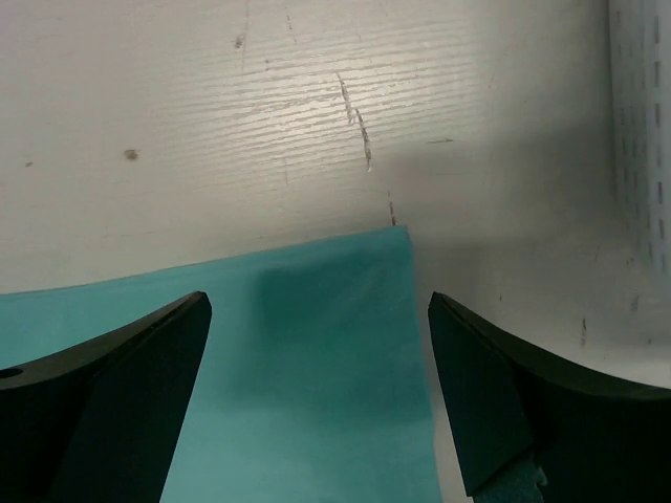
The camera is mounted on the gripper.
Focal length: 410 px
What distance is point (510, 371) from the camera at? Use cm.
~8.3 cm
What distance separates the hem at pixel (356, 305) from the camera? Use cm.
~20.0 cm
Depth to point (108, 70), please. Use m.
~0.185 m
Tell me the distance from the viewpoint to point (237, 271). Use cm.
~20.3 cm
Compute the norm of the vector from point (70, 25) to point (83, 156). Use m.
~0.057 m
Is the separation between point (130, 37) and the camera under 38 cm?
yes
